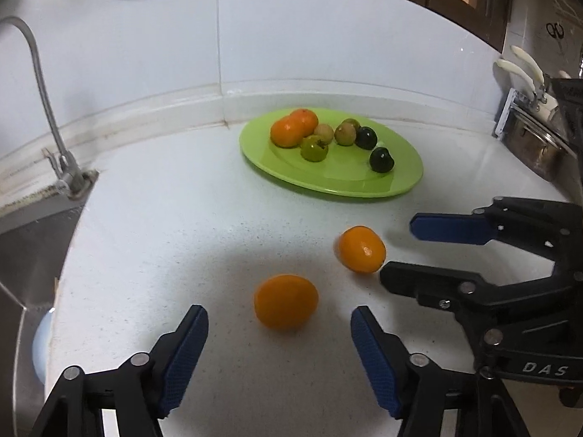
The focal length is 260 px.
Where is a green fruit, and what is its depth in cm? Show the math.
Location: (313, 151)
Opposite edges: (300, 148), (328, 148)
Apparent size = 328 - 300 = 28 px
Physical size: about 2.9 cm
Depth = focal length * physical size / apparent size = 260 * 2.9 / 28 = 26.9 cm
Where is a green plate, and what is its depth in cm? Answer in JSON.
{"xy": [345, 174], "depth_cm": 25.6}
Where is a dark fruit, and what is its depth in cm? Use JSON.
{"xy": [380, 160], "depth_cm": 24.9}
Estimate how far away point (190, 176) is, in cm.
25.4
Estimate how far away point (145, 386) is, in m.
0.064
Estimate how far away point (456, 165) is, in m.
0.317
